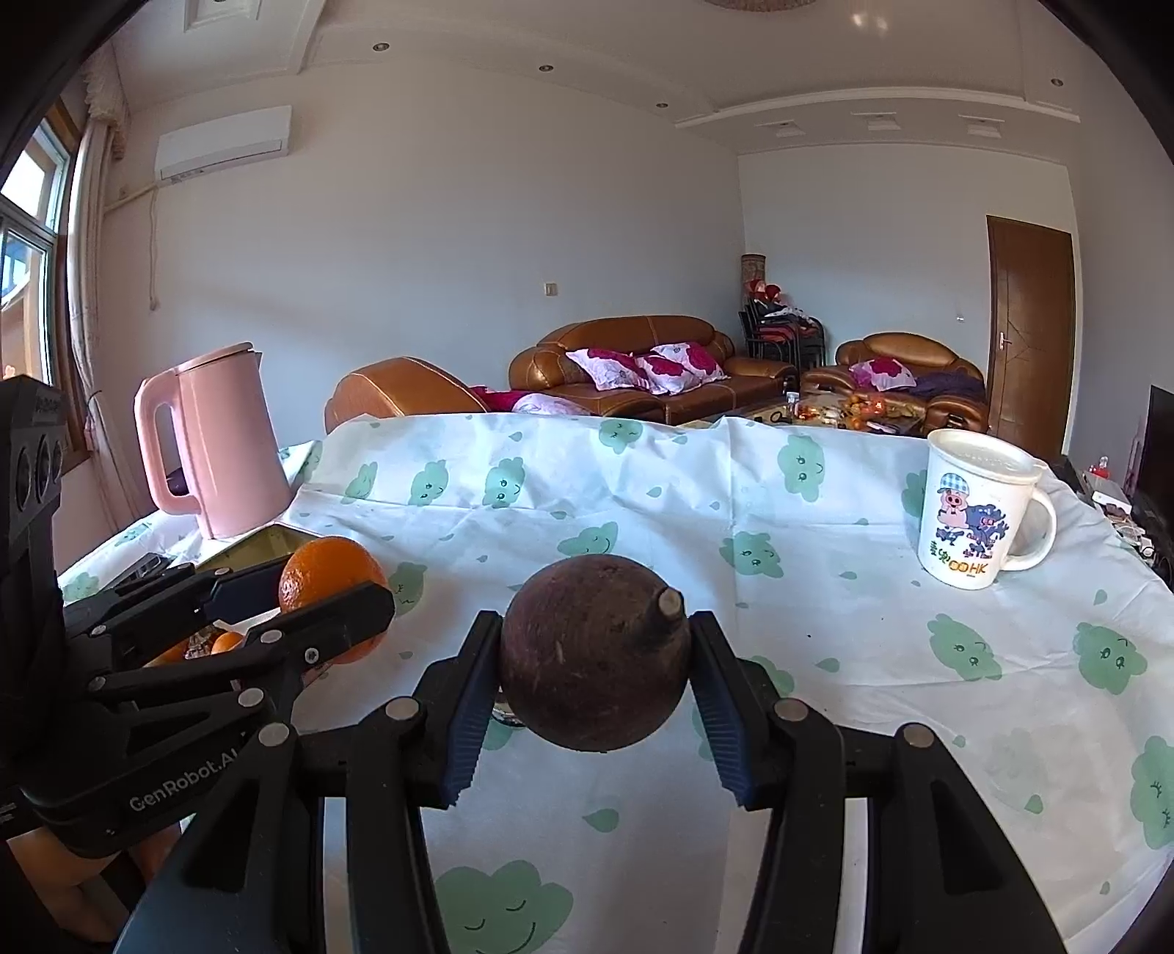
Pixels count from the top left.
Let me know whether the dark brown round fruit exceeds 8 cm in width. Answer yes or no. No
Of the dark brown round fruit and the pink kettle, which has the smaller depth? The dark brown round fruit
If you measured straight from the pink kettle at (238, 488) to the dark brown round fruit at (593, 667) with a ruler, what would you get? 51.6 cm
